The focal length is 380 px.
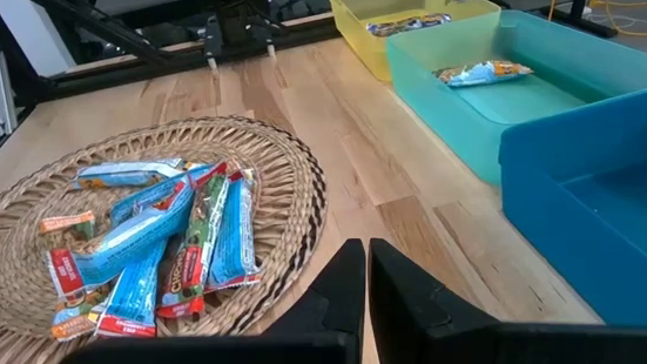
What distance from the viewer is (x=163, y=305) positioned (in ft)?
0.90

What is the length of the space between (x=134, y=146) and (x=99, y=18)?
25.3cm

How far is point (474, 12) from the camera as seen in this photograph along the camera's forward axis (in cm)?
55.7

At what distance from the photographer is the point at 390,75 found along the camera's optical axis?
0.49m

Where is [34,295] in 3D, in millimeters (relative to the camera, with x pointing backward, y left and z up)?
(-312, 241, -95)

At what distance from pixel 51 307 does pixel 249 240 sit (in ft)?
0.54

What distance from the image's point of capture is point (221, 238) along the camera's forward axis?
307 mm

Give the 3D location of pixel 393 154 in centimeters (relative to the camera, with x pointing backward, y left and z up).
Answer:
(-41.4, -7.5, 3.0)

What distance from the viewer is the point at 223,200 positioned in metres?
0.33

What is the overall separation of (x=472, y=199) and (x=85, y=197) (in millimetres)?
398

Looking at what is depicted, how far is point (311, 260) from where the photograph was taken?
1.019 feet

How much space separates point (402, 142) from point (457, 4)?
1.010 feet

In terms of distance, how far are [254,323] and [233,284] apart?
0.113 feet

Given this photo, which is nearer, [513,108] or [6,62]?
[513,108]

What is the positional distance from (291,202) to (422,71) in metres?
0.19

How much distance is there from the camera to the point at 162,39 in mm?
681

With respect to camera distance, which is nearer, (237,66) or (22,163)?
(22,163)

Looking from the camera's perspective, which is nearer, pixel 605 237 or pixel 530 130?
pixel 605 237

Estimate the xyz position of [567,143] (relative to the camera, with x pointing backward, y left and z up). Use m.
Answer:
(-0.311, -0.197, 0.031)

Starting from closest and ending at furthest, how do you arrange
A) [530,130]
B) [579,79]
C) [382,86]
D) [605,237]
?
[605,237] < [530,130] < [579,79] < [382,86]

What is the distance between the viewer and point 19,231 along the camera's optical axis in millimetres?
380

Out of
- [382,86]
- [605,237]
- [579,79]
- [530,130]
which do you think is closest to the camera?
[605,237]

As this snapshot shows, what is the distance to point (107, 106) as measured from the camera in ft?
2.03
